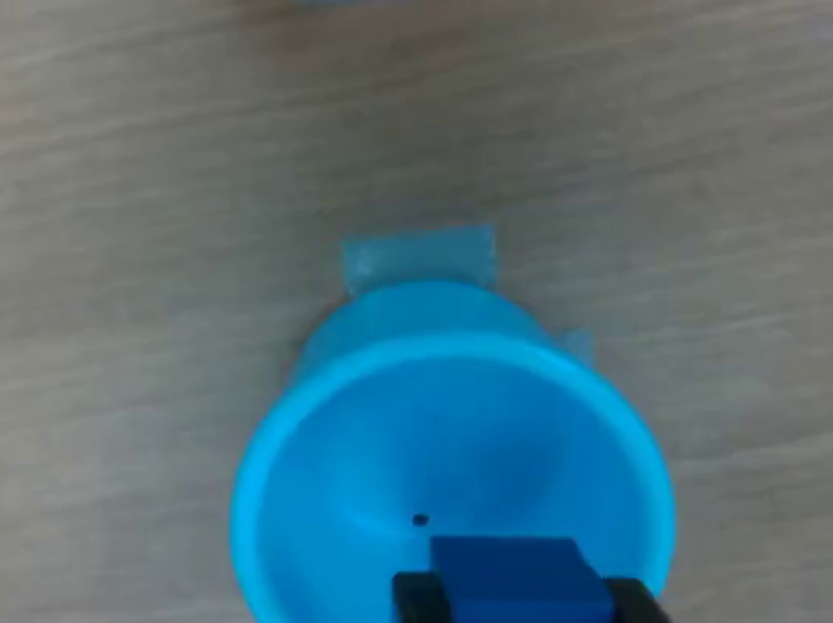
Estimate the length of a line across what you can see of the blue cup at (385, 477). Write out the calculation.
Real size ≈ 9.2 cm
Endpoints: (232, 521), (631, 407)
Size in pixels = sqrt((631 - 232)^2 + (521 - 407)^2) = 415 px
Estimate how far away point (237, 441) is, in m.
0.300
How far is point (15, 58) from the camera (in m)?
0.270
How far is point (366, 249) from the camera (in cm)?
28.1
